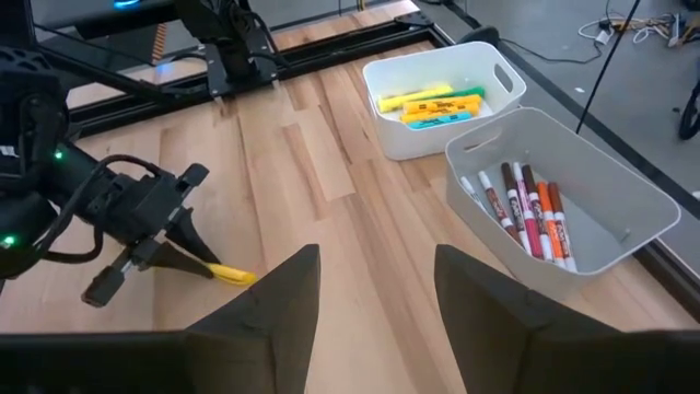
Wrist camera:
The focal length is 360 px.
Q1. Quick check: how far is the yellow marker at pixel column 392, row 103 from the white plastic bin at pixel column 620, row 212 (cm)? Just the number.
A1. 33.0

Q2. Tell me the width of the white plastic bin at pixel column 620, row 212 in the real world. In cm, please. Just the number.
A2. 20.4

Q3. Estimate how far from the lens the yellow marker at pixel column 392, row 103 is. In cm, please. Just the number.
A3. 55.4

